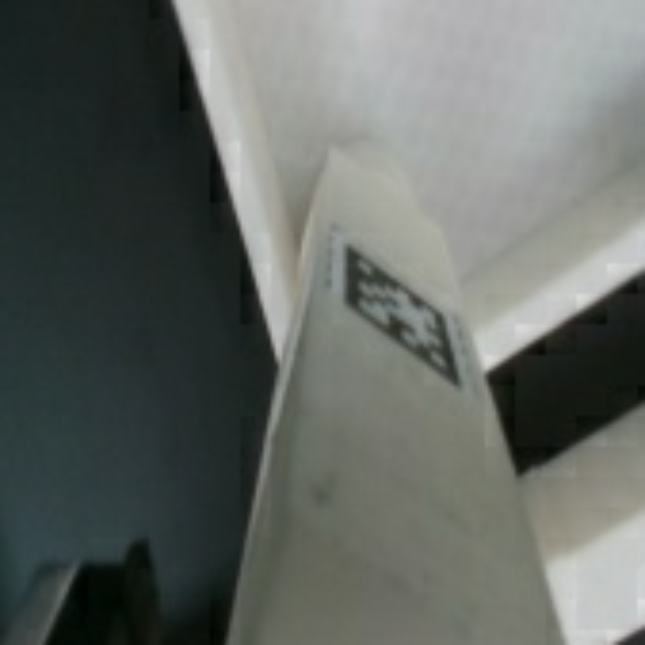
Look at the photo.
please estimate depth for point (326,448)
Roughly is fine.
7 centimetres.
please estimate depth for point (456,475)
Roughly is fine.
8 centimetres.
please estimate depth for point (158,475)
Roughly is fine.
20 centimetres.
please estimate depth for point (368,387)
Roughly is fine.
8 centimetres.
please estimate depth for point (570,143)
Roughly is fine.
17 centimetres.
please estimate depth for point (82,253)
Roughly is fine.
19 centimetres.
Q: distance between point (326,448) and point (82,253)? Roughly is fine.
15 centimetres.
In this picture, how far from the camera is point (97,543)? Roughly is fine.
21 centimetres.
